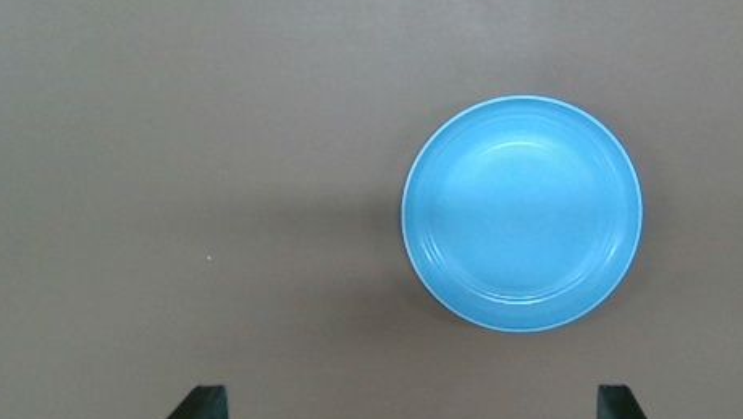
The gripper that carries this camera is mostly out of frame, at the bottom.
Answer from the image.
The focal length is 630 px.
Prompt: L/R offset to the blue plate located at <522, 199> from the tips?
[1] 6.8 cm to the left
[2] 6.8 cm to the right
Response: 2

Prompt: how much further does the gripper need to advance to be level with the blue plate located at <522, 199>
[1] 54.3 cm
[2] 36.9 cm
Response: 2

